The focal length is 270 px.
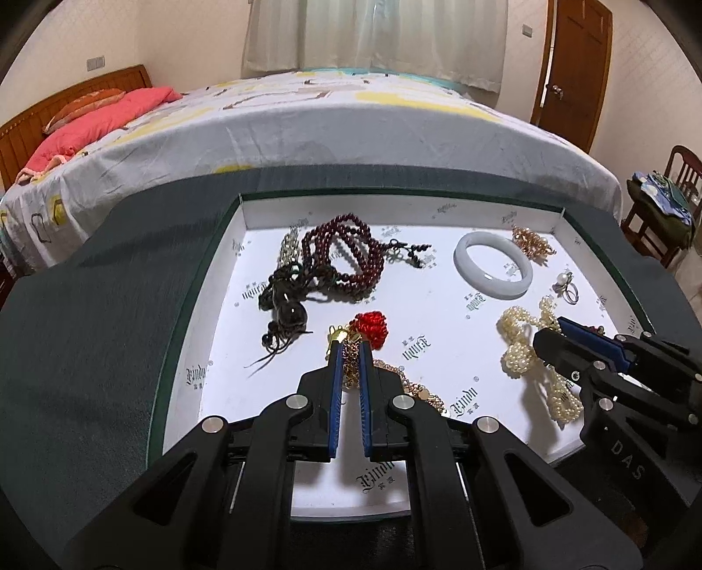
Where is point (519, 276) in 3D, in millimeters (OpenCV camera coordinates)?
(137, -5, 190)

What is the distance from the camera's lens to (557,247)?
22.4cm

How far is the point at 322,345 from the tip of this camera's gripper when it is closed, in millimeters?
23

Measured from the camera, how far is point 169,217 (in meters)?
0.257

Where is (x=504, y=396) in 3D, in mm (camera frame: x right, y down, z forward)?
(85, 63, 124)

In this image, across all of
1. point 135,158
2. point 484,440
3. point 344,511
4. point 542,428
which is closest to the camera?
point 484,440

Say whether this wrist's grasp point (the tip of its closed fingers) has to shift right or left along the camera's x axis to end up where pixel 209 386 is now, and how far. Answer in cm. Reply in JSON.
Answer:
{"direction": "left", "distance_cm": 7.6}

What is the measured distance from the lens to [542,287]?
0.599 ft

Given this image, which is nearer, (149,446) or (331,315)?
(149,446)

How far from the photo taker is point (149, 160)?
341mm

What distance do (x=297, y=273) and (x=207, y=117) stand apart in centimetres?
40.1

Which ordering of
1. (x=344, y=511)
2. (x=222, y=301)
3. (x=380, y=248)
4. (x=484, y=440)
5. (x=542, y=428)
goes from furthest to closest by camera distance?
(x=380, y=248) → (x=222, y=301) → (x=542, y=428) → (x=344, y=511) → (x=484, y=440)

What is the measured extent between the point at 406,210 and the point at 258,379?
0.170 m

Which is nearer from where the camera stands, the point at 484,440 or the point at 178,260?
the point at 484,440

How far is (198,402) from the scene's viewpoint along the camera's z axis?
0.374 ft

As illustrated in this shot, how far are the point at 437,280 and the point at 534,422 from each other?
0.379 ft

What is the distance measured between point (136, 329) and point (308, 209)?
6.41 inches

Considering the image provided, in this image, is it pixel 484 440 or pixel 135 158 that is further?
pixel 135 158

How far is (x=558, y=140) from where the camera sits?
39.7 centimetres

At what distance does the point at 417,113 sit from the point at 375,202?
23.3 centimetres

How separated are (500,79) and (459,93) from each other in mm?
344

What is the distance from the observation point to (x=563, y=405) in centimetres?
10.9

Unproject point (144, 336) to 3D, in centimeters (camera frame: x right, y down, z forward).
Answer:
(-14.0, 3.6, 14.1)

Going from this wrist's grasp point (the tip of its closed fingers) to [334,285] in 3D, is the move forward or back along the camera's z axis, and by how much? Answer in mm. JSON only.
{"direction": "forward", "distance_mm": 37}

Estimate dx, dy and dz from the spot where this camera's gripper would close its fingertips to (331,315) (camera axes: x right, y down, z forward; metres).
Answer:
(-0.012, -0.016, 0.030)

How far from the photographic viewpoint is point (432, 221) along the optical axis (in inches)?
8.87

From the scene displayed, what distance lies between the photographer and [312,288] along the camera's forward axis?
171mm
